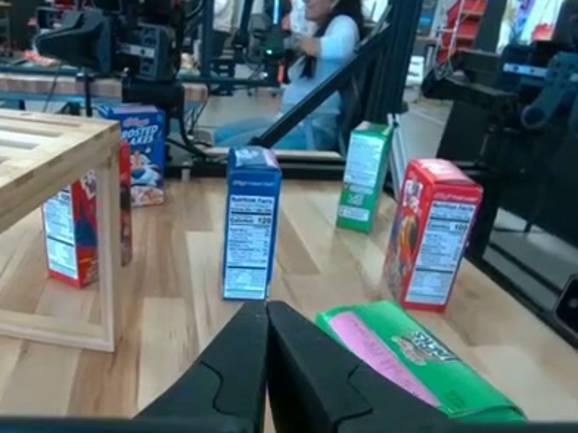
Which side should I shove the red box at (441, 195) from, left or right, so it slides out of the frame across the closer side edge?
left
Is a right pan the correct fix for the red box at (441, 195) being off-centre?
yes
